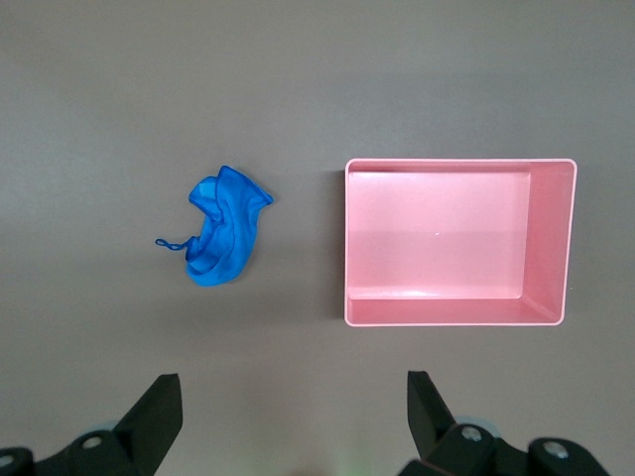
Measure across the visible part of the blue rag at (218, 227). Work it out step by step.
Actual span ~ 17.9 cm
Opposite edges: (187, 271), (252, 181)
Span in the image = sqrt((252 - 187)**2 + (271 - 181)**2) = 111 px
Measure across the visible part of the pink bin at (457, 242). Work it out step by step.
Actual span ~ 32.9 cm
Opposite edges: (345, 242), (569, 242)
Span in the image = 569 - 345 = 224 px
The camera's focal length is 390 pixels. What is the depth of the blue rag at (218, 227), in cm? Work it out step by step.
Depth = focal length * actual span / span in the image = 390 * 17.9 / 111 = 62.9 cm
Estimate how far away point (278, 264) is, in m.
0.652
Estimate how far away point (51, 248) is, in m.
0.650
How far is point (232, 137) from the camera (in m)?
0.623
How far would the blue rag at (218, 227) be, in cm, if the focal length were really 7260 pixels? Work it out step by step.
Depth = focal length * actual span / span in the image = 7260 * 17.9 / 111 = 1170.8 cm
